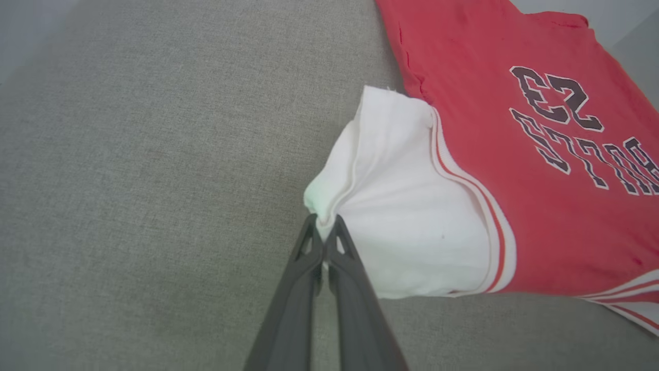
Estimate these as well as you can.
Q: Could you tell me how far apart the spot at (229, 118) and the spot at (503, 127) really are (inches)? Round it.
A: 9 in.
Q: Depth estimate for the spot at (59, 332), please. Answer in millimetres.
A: 160 mm.
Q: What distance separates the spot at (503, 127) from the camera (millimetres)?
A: 195 mm.
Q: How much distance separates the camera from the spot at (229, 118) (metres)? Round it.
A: 0.21 m.
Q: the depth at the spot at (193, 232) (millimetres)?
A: 181 mm.
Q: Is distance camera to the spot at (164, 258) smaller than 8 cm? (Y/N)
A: N.
